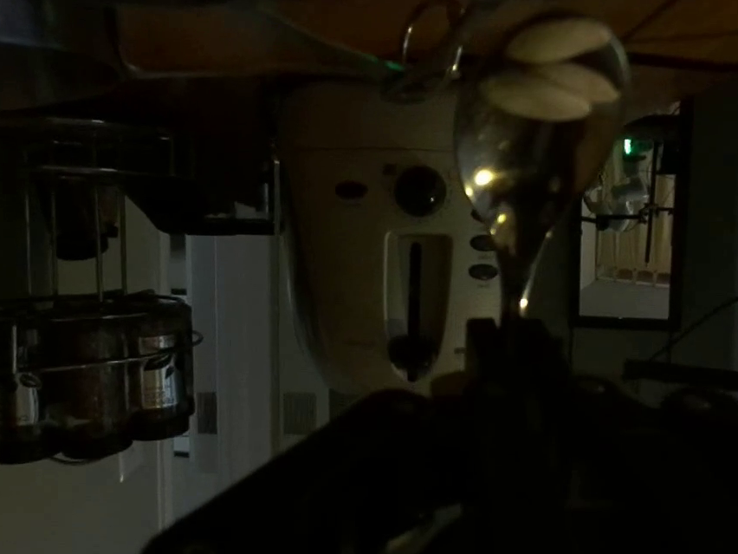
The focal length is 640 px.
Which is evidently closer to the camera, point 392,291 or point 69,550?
point 392,291

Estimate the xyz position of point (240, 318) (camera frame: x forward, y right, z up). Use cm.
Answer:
(176.1, -35.1, -11.4)

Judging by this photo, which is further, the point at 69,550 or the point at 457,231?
the point at 69,550

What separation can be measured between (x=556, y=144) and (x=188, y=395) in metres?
0.41

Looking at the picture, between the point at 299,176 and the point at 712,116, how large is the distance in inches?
87.32

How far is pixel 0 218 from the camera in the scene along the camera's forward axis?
0.52 meters

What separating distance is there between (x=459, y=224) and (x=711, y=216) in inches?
85.83

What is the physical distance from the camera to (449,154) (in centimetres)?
31.1

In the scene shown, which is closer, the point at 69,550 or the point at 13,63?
the point at 13,63

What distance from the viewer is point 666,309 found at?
2334 mm

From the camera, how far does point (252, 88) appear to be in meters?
0.37

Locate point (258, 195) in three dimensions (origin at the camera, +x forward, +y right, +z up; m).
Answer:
(0.614, -0.105, 0.078)

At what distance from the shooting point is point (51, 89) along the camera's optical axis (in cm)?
19.6

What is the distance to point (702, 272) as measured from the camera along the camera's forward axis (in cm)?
220.5

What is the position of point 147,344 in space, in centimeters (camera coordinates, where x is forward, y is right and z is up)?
(44.3, -15.1, -4.6)

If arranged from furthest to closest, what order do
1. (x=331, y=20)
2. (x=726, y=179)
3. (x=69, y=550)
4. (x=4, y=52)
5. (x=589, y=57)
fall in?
(x=726, y=179), (x=69, y=550), (x=331, y=20), (x=4, y=52), (x=589, y=57)

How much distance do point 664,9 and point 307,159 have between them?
17.8cm

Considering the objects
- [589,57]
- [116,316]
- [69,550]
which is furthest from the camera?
[69,550]

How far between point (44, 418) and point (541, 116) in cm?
39.9

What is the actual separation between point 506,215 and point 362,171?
18.6 centimetres

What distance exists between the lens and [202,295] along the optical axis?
5.726ft

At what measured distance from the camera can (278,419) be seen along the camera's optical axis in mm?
1788

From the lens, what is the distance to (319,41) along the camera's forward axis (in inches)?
6.57
